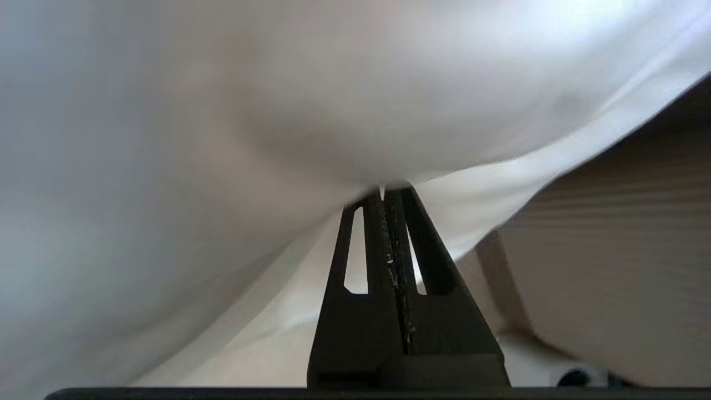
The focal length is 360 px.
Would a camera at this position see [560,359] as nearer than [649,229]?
No

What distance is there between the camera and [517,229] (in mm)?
489

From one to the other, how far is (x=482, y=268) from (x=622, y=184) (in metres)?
0.329

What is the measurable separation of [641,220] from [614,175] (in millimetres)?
48

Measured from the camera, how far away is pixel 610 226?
0.349 metres

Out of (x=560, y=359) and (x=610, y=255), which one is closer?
(x=610, y=255)

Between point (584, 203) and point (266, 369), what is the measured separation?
498 mm

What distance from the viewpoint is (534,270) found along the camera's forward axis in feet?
1.577

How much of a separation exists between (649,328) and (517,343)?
26.4 cm

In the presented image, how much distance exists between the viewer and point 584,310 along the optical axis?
41.7cm

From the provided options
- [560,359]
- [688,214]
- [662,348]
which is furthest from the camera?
[560,359]

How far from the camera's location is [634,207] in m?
0.323

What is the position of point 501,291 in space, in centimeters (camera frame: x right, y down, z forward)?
(23.9, 15.1, 59.1)

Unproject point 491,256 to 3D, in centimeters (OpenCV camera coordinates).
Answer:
(22.1, 9.2, 58.5)

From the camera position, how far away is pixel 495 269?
586mm

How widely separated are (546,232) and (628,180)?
0.126 m

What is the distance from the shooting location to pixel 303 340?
1.885 feet

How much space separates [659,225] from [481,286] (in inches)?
14.12

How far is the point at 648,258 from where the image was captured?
1.055ft

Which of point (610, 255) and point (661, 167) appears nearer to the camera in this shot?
point (661, 167)

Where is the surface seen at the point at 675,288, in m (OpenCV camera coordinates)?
(0.277, 0.076, 0.307)

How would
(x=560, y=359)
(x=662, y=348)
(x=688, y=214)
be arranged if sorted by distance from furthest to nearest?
(x=560, y=359) > (x=662, y=348) > (x=688, y=214)

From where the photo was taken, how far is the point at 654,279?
1.056 ft
